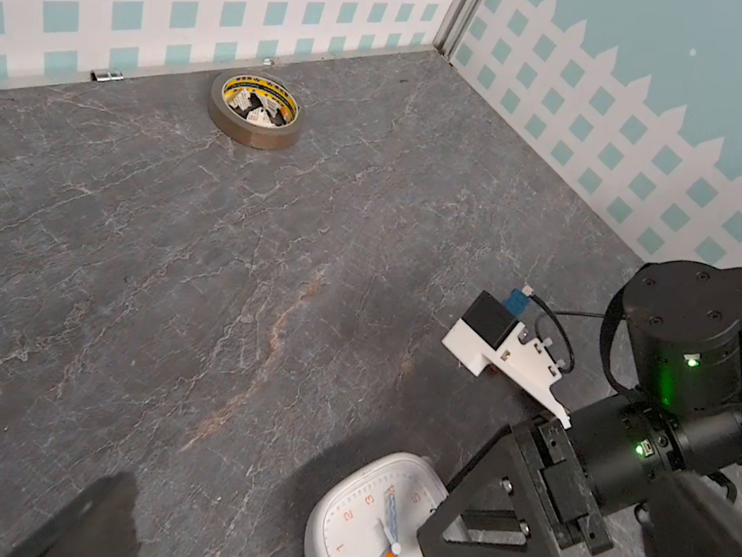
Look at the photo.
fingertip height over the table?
approx. 26.8 cm
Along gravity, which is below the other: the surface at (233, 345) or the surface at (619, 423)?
the surface at (233, 345)
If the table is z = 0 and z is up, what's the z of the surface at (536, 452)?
approx. 12.3 cm
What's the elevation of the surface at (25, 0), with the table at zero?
approx. 5.5 cm
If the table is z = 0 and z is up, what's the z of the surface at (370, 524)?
approx. 3.2 cm
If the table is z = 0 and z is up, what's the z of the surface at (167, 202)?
approx. 0.0 cm
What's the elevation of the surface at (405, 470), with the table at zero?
approx. 3.7 cm
